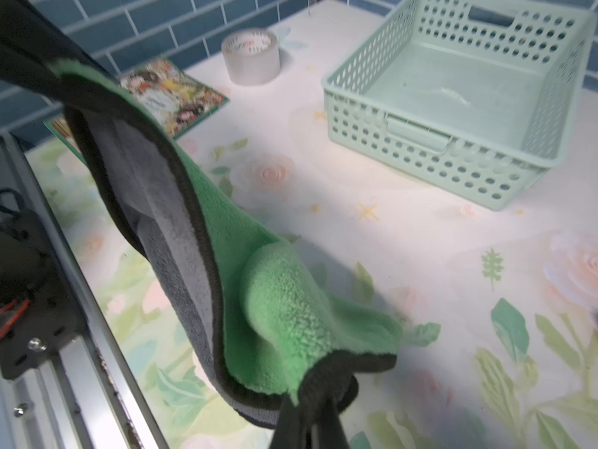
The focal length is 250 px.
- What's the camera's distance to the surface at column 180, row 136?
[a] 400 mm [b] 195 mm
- [a]
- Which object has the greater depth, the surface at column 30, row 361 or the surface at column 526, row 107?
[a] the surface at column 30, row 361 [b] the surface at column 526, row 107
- [b]
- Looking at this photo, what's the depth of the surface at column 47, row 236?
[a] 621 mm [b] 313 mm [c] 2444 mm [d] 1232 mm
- [b]
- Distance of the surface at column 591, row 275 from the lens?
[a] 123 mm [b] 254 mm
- [b]
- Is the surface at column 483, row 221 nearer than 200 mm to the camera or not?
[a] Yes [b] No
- [b]
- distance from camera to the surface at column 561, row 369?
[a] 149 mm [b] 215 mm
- [b]
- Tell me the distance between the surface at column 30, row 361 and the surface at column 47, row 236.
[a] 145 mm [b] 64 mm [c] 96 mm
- [a]
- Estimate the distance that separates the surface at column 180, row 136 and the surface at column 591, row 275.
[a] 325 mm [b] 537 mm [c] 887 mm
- [b]
